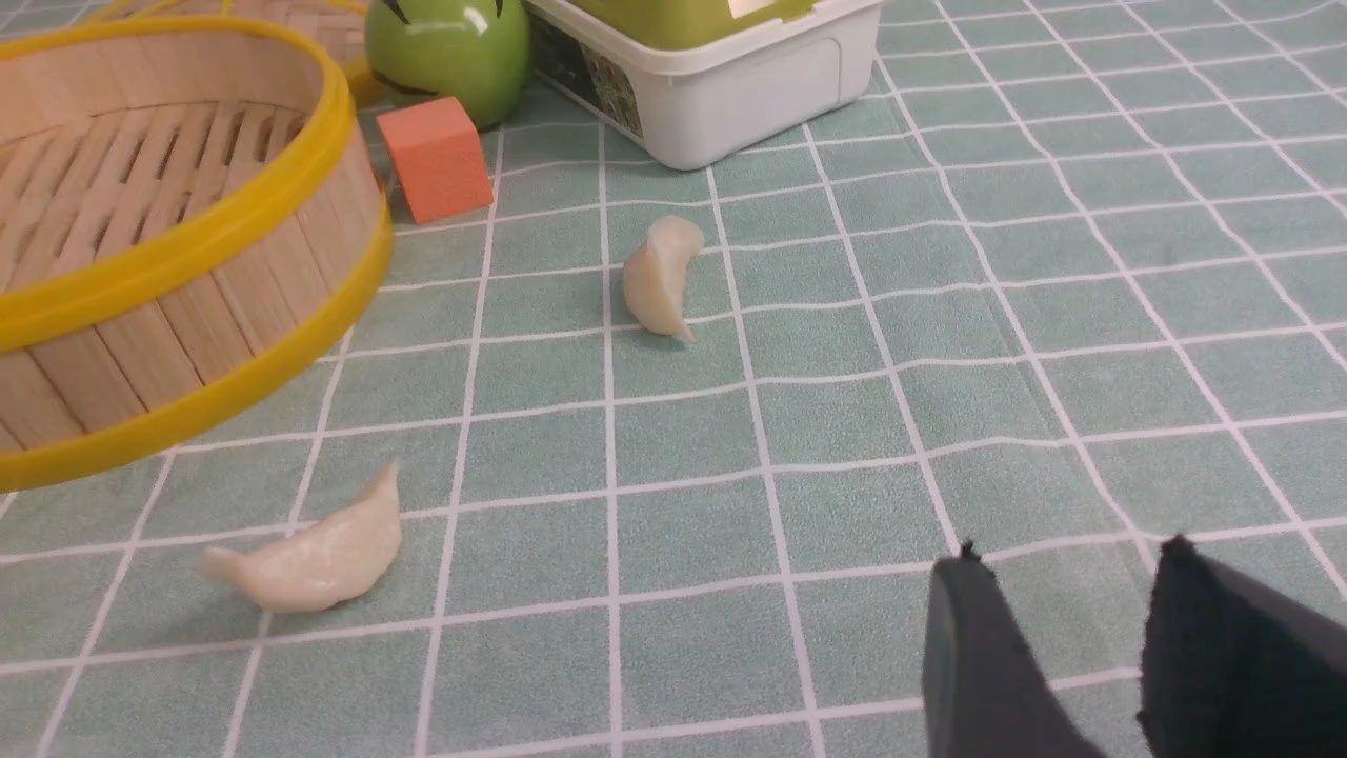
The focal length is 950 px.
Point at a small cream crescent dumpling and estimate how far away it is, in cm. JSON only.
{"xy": [676, 240], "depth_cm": 35.2}
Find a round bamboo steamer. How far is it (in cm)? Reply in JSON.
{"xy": [198, 224], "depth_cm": 29.6}
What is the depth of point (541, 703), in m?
0.243
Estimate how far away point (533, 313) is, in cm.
36.1
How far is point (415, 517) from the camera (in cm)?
29.2
